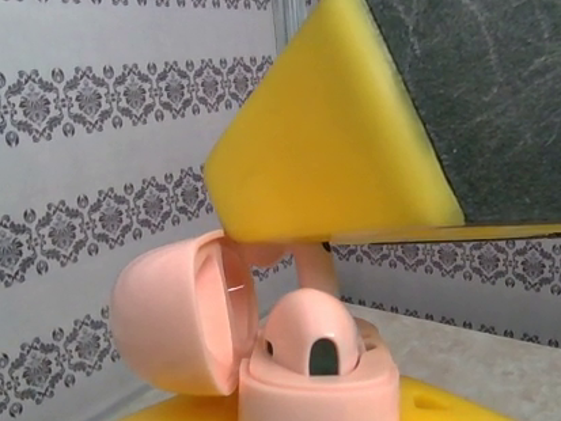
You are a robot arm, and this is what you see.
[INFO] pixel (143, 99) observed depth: 25 in
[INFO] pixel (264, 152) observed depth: 3 in
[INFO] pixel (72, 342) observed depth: 24 in
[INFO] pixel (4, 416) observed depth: 22 in
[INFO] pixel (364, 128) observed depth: 3 in
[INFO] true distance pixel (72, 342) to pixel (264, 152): 23 in
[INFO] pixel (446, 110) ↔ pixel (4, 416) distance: 24 in
